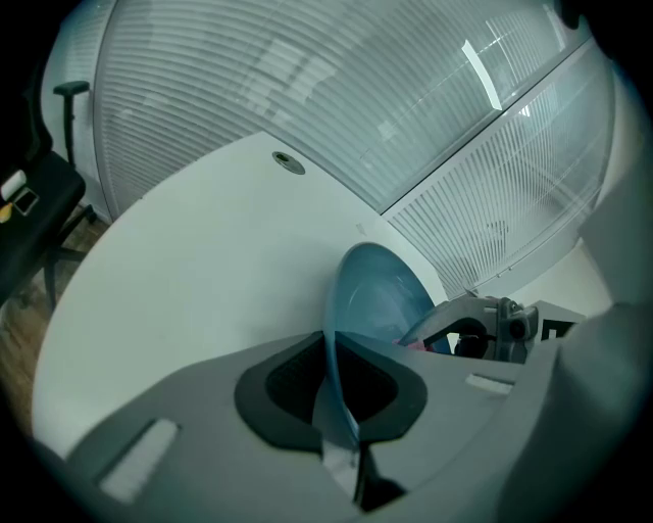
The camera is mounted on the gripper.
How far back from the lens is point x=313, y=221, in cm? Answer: 19.6
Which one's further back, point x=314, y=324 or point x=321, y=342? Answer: point x=314, y=324
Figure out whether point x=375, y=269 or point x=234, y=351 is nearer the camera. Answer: point x=234, y=351
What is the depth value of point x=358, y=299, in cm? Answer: 16.6
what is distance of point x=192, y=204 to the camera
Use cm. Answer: 9.7
